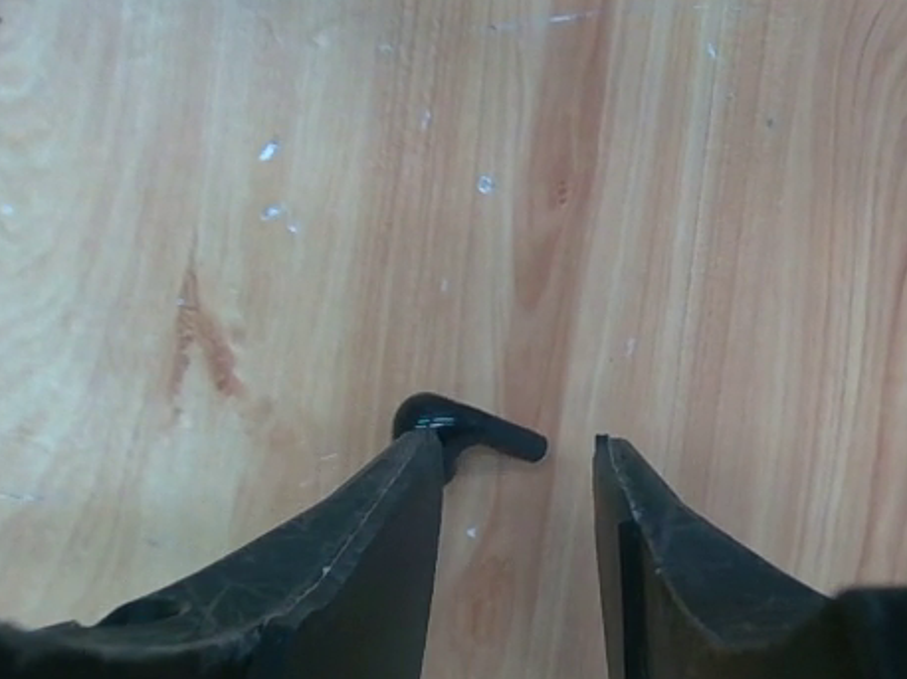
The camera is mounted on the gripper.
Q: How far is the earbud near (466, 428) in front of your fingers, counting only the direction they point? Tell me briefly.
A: The earbud near (466, 428): 15 mm.
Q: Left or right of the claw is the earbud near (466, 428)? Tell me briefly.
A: Should be left.
